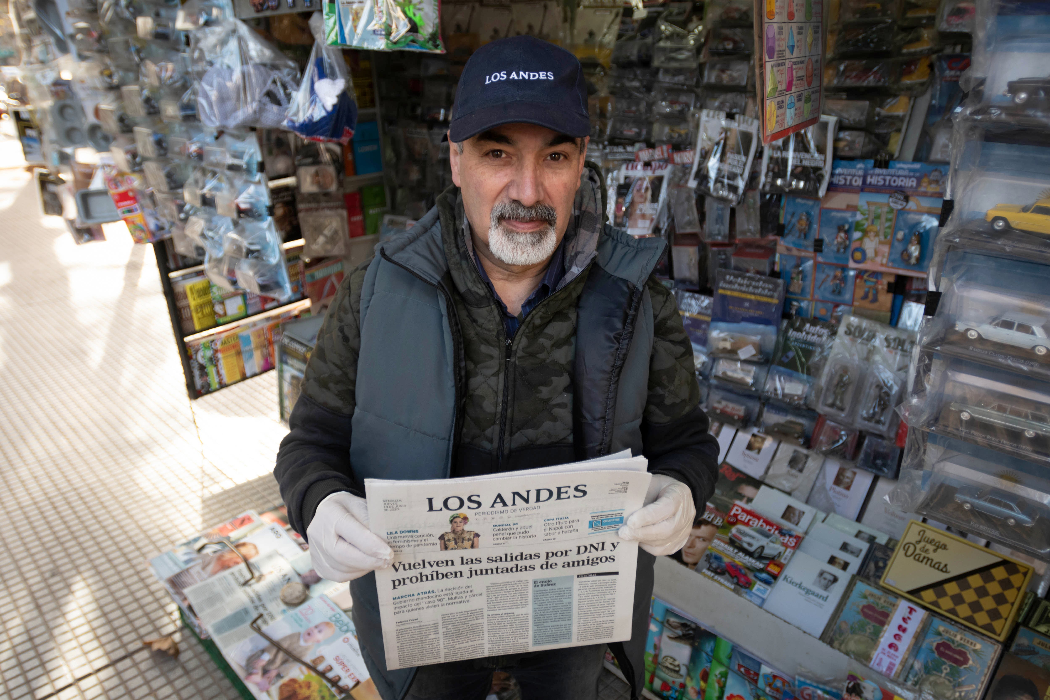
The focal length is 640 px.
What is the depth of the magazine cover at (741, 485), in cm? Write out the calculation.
Endpoints: (719, 468), (760, 486)
Actual size ≈ 20.2 cm
Size in the image = √((760 - 719)² + (486 - 468)²) = 45 px
Distance from the camera = focal length × actual size / size in the image = 640 × 20.2 / 45 = 287.3 cm
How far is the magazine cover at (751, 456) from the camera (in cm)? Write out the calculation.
Endpoints: (767, 435), (746, 474)
Actual size ≈ 20.3 cm
Size in the image = √((767 - 746)² + (474 - 435)²) = 44 px
Distance from the camera = focal length × actual size / size in the image = 640 × 20.3 / 44 = 295.3 cm
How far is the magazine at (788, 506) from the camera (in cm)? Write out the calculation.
Endpoints: (756, 494), (812, 522)
Actual size ≈ 26.0 cm
Size in the image = √((812 - 756)² + (522 - 494)²) = 63 px
Distance from the camera = focal length × actual size / size in the image = 640 × 26.0 / 63 = 264.1 cm
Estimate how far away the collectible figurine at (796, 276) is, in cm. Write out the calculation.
Endpoints: (800, 263), (793, 293)
Actual size ≈ 13.5 cm
Size in the image = √((800 - 793)² + (293 - 263)²) = 31 px
Distance from the camera = focal length × actual size / size in the image = 640 × 13.5 / 31 = 278.7 cm
